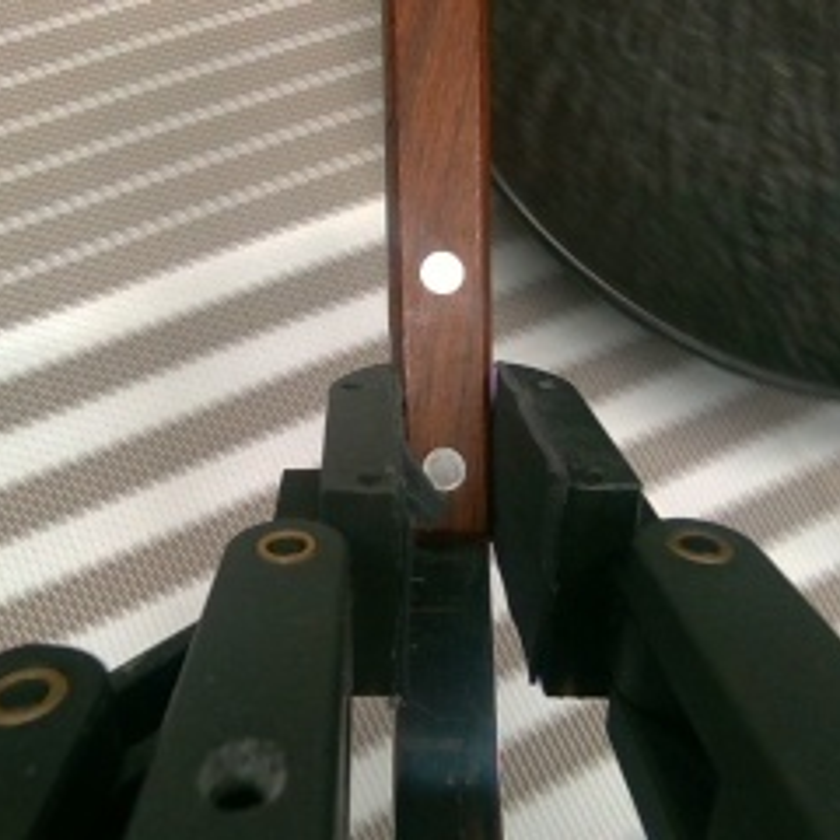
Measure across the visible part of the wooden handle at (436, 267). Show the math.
Actual span ≈ 1.2 cm
Opposite edges: (390, 267), (488, 267)
Span in the image = 488 − 390 = 98 px
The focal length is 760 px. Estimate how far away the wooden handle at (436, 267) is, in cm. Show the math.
Distance from the camera = focal length × actual span ÷ span in the image = 760 × 1.2 ÷ 98 = 9.3 cm
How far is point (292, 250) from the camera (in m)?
0.181
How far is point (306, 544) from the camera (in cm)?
7.4
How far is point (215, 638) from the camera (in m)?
0.061
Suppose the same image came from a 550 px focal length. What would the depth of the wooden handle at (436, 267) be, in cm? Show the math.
Distance from the camera = focal length × actual span ÷ span in the image = 550 × 1.2 ÷ 98 = 6.7 cm
